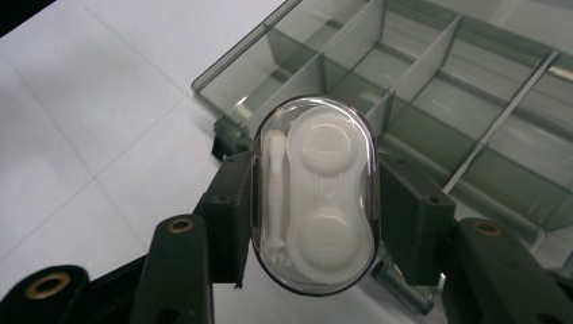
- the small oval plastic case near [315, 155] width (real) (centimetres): 3
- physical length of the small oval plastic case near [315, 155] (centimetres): 5
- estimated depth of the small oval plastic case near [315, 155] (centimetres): 8
